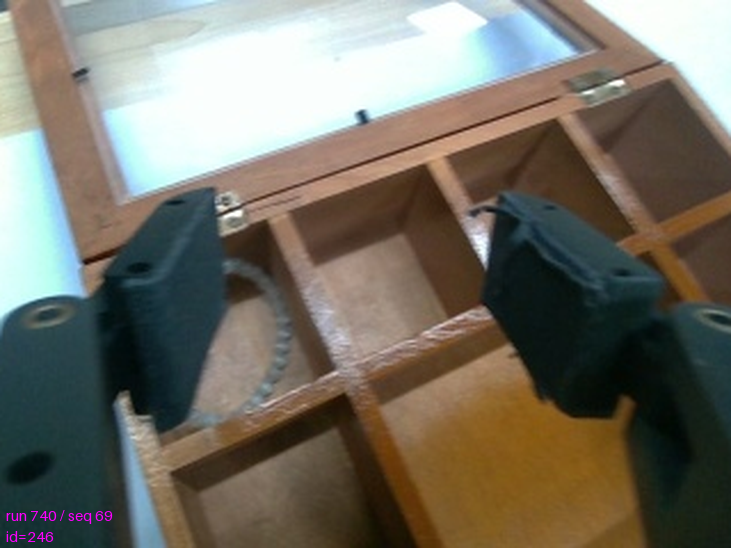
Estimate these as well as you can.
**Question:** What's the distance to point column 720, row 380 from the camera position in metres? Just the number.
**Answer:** 0.067

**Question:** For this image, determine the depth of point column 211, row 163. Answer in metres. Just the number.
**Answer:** 0.223

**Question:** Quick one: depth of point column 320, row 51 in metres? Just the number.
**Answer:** 0.281

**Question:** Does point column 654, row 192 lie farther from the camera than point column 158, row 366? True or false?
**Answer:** True

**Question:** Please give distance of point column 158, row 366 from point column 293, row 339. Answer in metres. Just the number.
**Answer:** 0.122

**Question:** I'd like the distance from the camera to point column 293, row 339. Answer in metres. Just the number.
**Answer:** 0.201

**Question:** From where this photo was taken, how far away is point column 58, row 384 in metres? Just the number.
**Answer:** 0.061

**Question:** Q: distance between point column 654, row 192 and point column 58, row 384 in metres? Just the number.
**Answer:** 0.273

